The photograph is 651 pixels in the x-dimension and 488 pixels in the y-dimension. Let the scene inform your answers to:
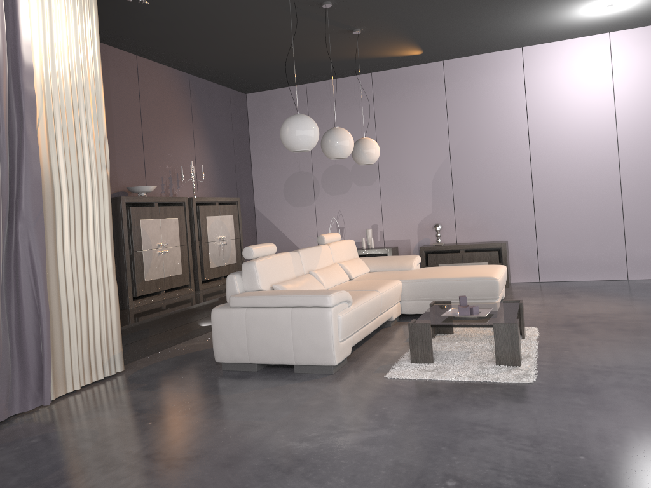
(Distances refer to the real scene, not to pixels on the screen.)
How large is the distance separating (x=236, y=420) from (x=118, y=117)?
4.06 m

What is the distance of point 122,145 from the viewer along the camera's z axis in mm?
5995

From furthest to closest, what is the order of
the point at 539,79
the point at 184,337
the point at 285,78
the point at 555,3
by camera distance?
the point at 285,78
the point at 539,79
the point at 555,3
the point at 184,337

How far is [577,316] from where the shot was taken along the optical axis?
4955 mm

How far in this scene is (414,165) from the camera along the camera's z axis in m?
7.70

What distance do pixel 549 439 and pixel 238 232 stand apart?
17.5 feet

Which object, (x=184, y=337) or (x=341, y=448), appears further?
(x=184, y=337)

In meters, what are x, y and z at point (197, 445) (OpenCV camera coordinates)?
(-0.61, 1.09, 2.67)

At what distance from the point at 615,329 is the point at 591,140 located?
10.8ft

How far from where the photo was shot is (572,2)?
18.5 feet

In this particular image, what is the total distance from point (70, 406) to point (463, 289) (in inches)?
131

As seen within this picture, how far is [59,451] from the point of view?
107 inches

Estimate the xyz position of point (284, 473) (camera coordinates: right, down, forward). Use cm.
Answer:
(-17, 106, 231)

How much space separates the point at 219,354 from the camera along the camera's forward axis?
3.98 m

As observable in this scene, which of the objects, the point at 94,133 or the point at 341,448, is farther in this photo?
the point at 94,133

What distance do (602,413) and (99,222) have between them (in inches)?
132

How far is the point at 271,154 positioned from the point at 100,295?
15.7 ft

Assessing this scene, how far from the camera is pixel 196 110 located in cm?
735

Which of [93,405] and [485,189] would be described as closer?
[93,405]

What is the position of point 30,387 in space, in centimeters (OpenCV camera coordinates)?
(-173, 101, 330)

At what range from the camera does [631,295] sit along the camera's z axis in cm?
578

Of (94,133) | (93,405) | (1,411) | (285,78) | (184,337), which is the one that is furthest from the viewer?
(285,78)

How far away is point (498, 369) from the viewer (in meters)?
3.51
